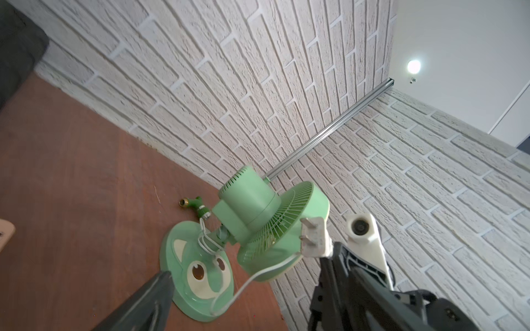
How far to the side of the end effector does the mint-green desk fan lie?

Left by 0.2 centimeters

Quick check: fingertips to the mint-green desk fan, along the approach axis, how far?
(1) 43.3 centimeters
(2) 30.6 centimeters
(3) 15.4 centimeters
(4) 21.7 centimeters

(4) 21.7 centimeters

